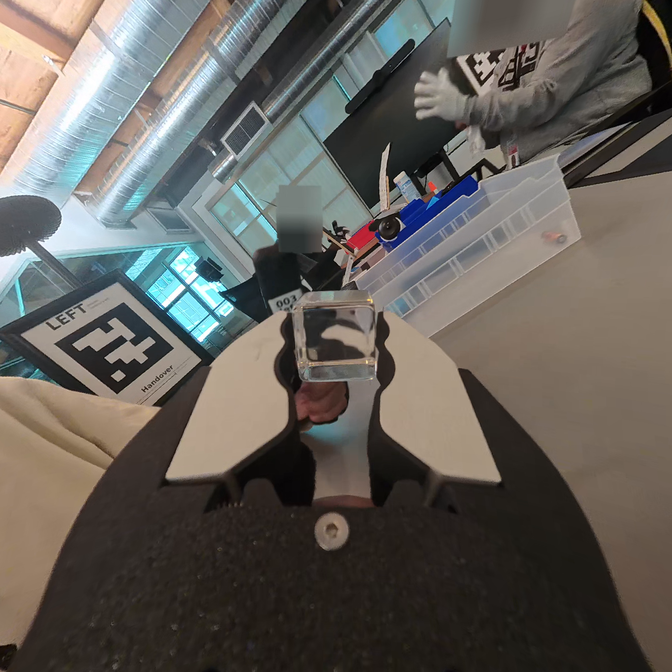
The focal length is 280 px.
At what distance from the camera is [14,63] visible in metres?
2.15

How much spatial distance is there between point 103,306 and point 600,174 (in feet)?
3.19

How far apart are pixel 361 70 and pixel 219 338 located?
15.214 feet

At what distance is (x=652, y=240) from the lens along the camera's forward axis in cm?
26.1

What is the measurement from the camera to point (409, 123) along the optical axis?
3.23 metres

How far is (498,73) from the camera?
3.396ft

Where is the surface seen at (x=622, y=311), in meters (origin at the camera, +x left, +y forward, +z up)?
(-0.227, 0.223, 0.019)

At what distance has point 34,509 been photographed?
0.30 metres

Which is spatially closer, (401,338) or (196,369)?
(401,338)

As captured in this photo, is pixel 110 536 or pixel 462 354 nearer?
pixel 110 536

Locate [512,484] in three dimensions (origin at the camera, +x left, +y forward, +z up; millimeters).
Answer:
(-38, 60, -32)

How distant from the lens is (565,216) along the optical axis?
0.33 metres

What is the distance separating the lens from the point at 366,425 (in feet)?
1.10

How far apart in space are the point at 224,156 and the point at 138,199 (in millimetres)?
1440

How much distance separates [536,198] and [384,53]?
5.30 metres

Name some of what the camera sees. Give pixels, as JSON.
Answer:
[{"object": "clear cube", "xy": [335, 342]}]

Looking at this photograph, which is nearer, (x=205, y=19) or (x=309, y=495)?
(x=309, y=495)

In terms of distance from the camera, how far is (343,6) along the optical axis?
3592 millimetres
